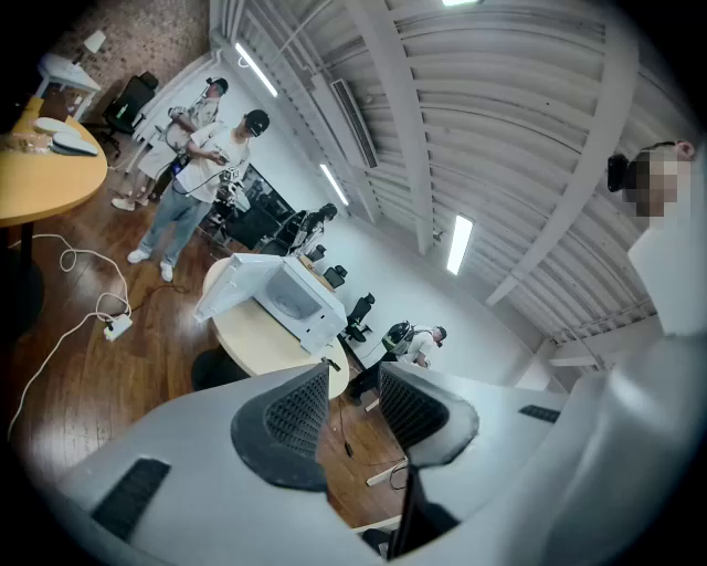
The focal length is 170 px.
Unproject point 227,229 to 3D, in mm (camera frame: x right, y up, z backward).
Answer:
(-1759, 743, -1929)

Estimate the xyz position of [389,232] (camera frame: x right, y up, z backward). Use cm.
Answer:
(89.3, 127.7, -409.0)

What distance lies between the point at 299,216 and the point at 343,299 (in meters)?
2.367

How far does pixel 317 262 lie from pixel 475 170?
395.4 cm

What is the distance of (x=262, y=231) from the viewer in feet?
7.196

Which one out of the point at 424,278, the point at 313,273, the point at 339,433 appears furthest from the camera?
the point at 424,278

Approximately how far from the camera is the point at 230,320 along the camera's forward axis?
538 millimetres

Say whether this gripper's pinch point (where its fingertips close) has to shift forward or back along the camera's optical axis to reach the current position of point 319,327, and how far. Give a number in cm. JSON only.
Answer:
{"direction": "forward", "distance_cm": 66.6}

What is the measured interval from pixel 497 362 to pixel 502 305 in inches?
40.74

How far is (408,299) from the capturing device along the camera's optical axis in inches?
130.26

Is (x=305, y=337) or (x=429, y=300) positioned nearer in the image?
(x=305, y=337)

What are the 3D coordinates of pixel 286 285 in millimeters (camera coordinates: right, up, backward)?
(-407, -17, -966)

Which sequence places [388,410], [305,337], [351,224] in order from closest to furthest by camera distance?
[388,410] < [305,337] < [351,224]

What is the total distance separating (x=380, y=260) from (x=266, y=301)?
3338mm

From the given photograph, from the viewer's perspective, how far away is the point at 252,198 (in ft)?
10.925

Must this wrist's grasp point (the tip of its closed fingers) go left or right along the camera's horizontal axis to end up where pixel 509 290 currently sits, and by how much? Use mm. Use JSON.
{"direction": "right", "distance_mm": 2280}

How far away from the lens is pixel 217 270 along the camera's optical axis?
662 millimetres

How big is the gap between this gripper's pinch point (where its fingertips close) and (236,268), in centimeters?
42.6

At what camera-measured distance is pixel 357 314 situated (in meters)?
3.352

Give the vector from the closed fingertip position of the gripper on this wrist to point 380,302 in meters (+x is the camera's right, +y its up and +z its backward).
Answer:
(0.554, -0.360, -3.401)

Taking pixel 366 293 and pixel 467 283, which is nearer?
pixel 467 283

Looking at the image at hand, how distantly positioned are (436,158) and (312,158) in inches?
118.41

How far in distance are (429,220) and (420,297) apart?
149.9cm

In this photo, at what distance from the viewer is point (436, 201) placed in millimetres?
2396

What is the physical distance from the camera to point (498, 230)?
1.743 meters

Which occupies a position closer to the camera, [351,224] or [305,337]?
[305,337]

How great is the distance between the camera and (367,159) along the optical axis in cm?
231.0
